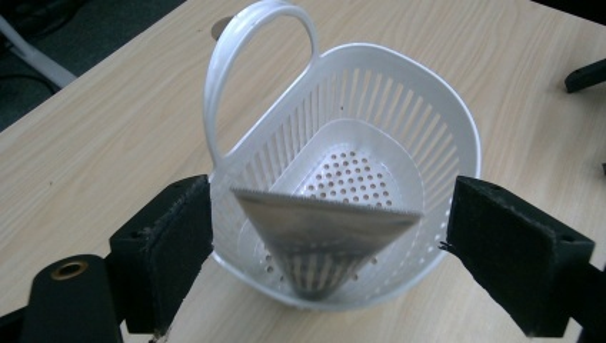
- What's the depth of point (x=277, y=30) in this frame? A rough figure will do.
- About 36 centimetres.
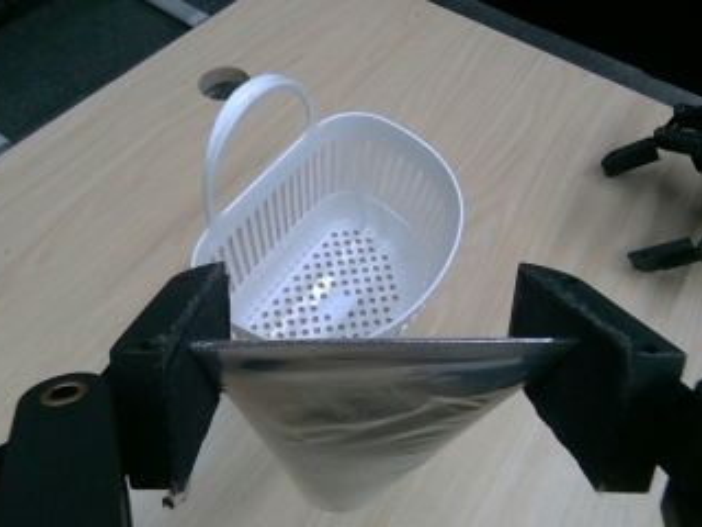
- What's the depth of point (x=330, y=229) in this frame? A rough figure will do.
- About 37 centimetres.
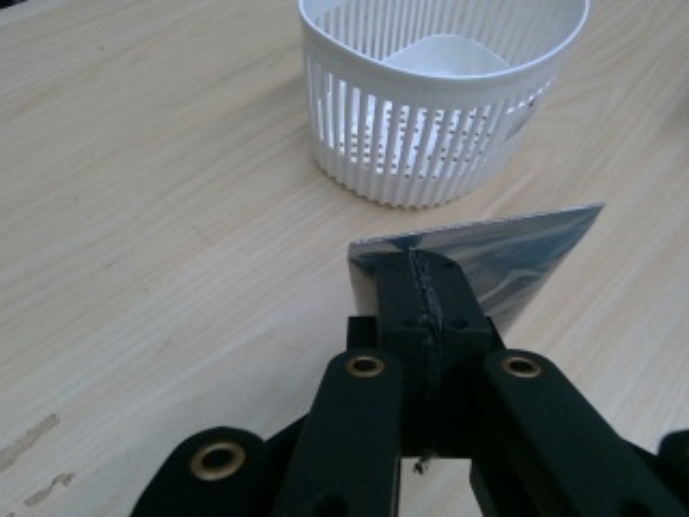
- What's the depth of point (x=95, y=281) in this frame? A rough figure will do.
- About 25 centimetres.
